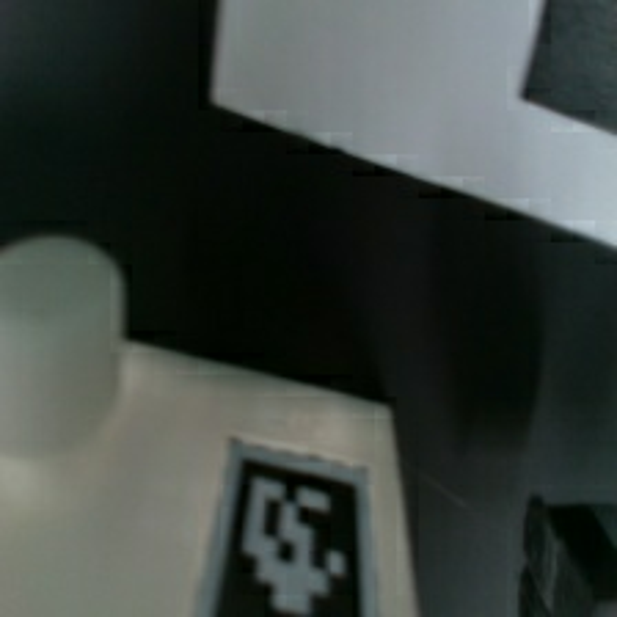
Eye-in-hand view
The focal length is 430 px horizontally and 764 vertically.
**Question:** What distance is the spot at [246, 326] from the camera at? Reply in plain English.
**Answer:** The camera is separated from the spot at [246, 326] by 3.4in.

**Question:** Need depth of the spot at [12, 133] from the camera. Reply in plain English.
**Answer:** The distance between the lens and the spot at [12, 133] is 3.0in.

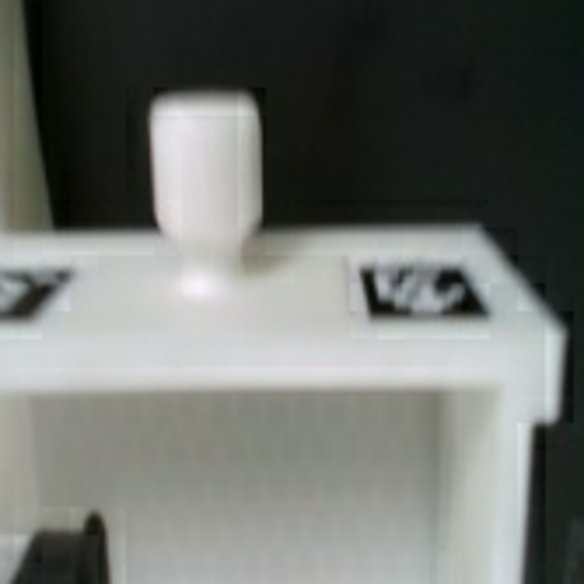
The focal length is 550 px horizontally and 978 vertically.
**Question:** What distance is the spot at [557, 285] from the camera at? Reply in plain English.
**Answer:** The camera is separated from the spot at [557, 285] by 7.1in.

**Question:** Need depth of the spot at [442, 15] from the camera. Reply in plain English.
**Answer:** The distance between the lens and the spot at [442, 15] is 6.5in.

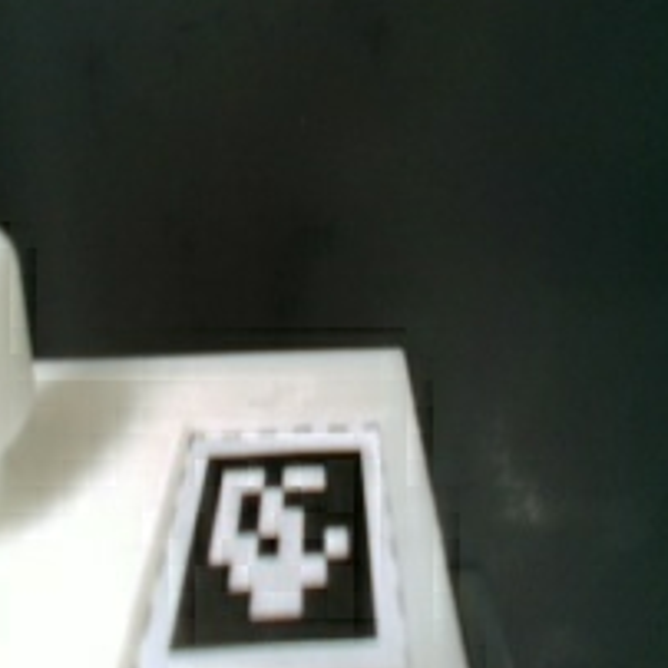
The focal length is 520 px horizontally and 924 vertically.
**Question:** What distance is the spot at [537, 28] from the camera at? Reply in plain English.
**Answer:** The camera is separated from the spot at [537, 28] by 4.8in.

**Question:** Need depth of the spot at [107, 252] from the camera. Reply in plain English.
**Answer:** The distance between the lens and the spot at [107, 252] is 5.2in.

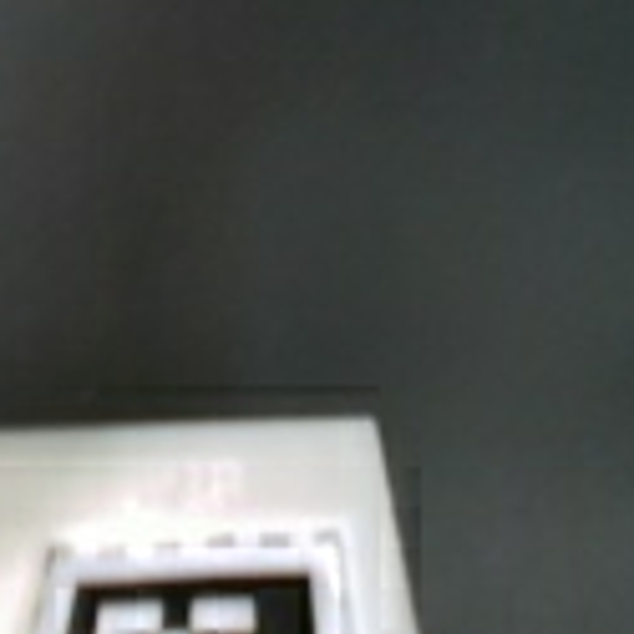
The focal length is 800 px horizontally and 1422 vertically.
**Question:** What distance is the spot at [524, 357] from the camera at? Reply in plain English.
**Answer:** The camera is separated from the spot at [524, 357] by 5.4in.

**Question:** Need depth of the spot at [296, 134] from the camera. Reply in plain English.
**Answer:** The distance between the lens and the spot at [296, 134] is 4.9in.

